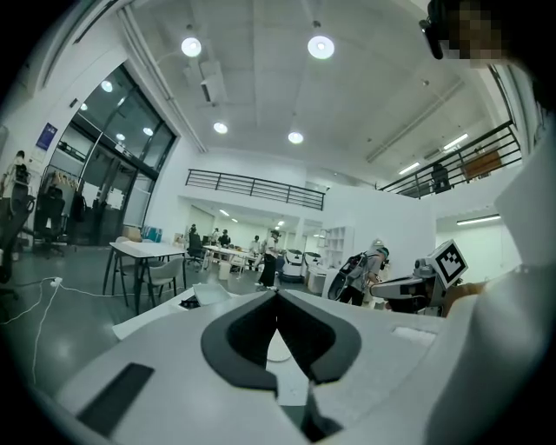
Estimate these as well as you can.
How far away does the stove at (189, 301) sit from the point where this was shot? Use m. Answer: About 0.51 meters from the camera.
From where this photo was taken, how far away is the spot at (216, 174)? Use m. Answer: I'd estimate 5.26 meters.
Give me the range from the camera to the spot at (241, 240). Use m. Answer: Looks like 6.20 meters.
Measure the straight-line distance from the stove at (189, 301) to the spot at (277, 156). Use m. Answer: Somewhere around 6.20 meters.
I'd like to know which is nearer the camera: the spot at (172, 199) or the spot at (248, 234). Answer: The spot at (172, 199) is in front.
